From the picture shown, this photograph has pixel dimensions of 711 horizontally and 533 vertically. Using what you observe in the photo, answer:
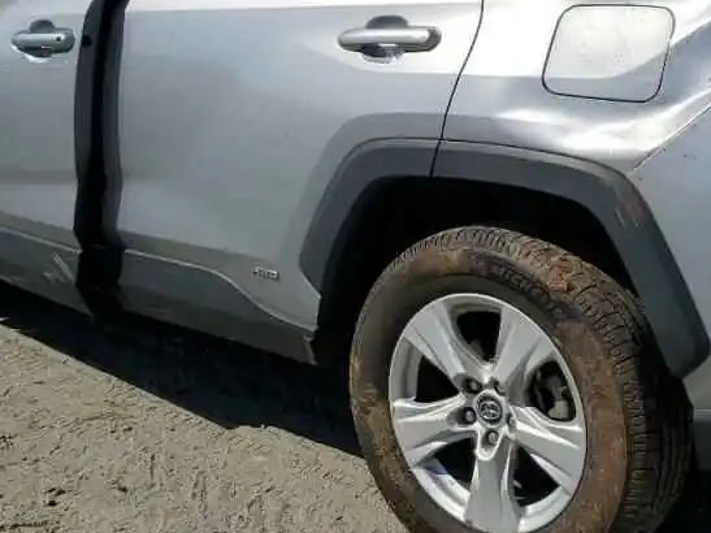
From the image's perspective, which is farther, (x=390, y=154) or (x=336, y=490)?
(x=336, y=490)

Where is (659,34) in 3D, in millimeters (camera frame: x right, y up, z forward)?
(596, 454, 2649)

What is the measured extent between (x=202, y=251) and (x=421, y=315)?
0.71 m

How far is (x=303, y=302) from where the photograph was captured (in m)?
3.38

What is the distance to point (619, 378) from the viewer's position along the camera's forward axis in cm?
280

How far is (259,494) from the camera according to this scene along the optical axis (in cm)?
364

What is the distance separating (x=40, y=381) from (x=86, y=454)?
596mm

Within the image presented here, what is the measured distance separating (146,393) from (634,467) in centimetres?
191

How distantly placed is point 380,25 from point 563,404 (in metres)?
0.94

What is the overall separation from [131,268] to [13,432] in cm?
63

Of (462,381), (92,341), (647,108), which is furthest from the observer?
(92,341)

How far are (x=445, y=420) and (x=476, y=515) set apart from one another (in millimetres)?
222

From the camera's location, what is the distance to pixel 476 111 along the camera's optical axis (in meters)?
2.89

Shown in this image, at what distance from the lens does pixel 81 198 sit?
3.82 m

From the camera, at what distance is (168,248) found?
12.0 ft

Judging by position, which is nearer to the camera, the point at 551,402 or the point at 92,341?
the point at 551,402

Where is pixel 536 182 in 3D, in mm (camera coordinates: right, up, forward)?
(373, 173, 2822)

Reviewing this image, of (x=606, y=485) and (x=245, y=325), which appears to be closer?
(x=606, y=485)

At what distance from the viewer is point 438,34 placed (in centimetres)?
298

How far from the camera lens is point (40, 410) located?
13.7 feet

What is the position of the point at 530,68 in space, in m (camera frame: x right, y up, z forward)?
(0.36, 0.41, 2.82)

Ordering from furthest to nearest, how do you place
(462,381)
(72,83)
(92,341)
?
(92,341), (72,83), (462,381)

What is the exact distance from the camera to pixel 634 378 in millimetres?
2792
